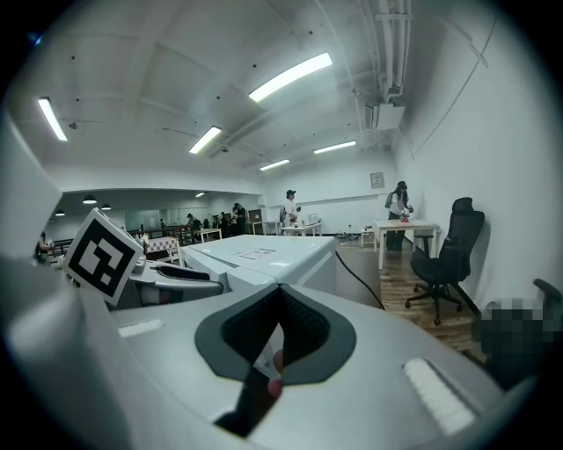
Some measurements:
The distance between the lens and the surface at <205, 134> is 2.13 m.
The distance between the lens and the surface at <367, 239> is 3.72 m.
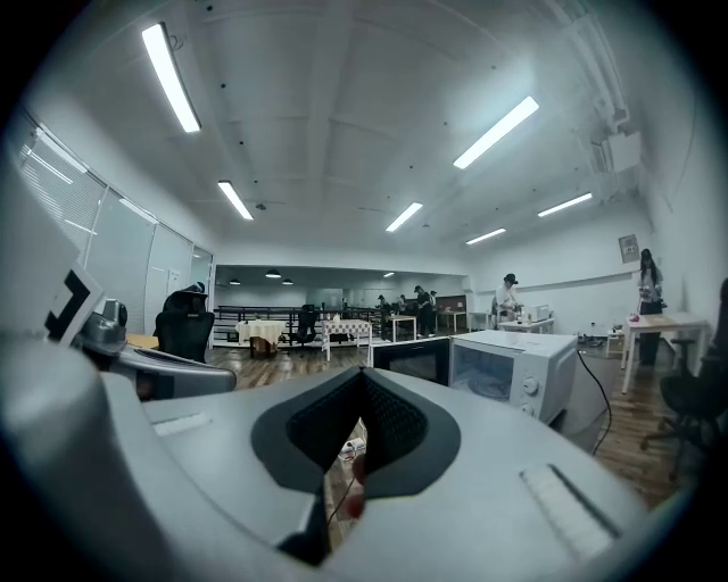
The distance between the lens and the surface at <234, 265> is 3.90 m.
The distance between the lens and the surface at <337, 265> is 4.61 m.
